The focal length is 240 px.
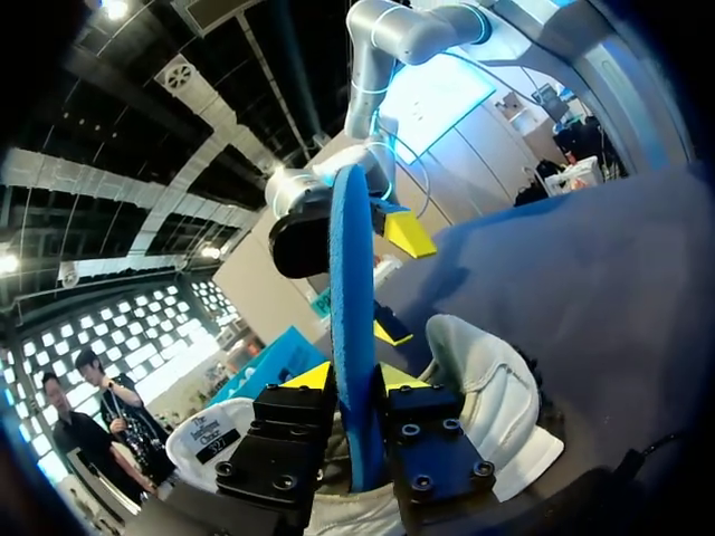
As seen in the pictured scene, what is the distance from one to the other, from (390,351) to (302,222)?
285mm

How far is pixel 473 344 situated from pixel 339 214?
0.281 feet

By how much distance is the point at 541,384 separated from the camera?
0.131m

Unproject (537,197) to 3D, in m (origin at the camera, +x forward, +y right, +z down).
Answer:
(1.721, 1.784, -0.750)

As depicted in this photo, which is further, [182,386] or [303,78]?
[182,386]

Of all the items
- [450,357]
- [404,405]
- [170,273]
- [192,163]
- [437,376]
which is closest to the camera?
[404,405]

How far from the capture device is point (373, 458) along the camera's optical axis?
0.291 ft

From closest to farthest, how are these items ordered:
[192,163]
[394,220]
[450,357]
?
1. [450,357]
2. [394,220]
3. [192,163]

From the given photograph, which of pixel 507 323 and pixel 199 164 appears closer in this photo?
pixel 507 323

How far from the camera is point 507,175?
6.690 ft

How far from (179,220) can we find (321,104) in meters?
5.020

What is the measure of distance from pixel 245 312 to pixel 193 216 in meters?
4.942

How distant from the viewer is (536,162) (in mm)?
2003

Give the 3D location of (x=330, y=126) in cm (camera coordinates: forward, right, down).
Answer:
(576.9, -73.3, -417.3)

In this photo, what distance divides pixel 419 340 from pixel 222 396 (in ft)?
1.901

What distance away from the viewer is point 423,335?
0.366 meters

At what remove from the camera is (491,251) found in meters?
0.416

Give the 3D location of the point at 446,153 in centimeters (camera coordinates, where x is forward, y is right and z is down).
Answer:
(202.7, 90.5, -120.2)

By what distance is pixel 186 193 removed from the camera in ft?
15.262

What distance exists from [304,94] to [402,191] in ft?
14.190

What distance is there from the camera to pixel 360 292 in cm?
8.9

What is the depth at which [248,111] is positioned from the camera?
3.993 m

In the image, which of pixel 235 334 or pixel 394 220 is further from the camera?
pixel 235 334
